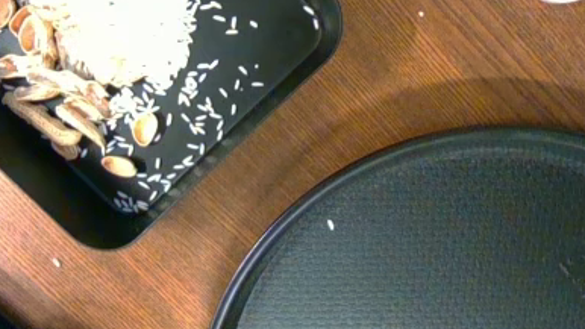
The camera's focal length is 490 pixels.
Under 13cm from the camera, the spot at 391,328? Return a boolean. False
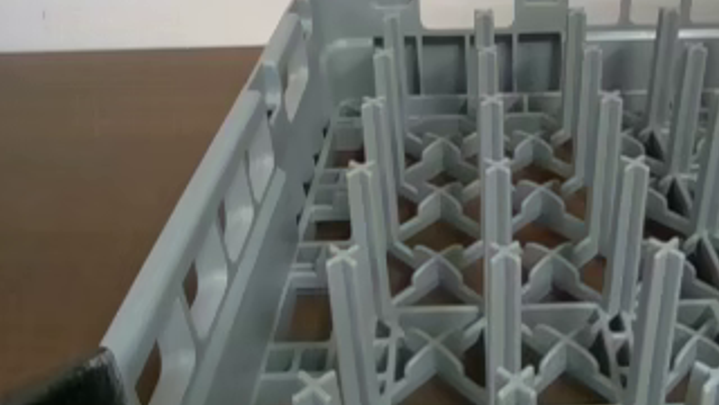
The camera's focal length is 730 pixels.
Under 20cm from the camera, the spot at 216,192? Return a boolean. False
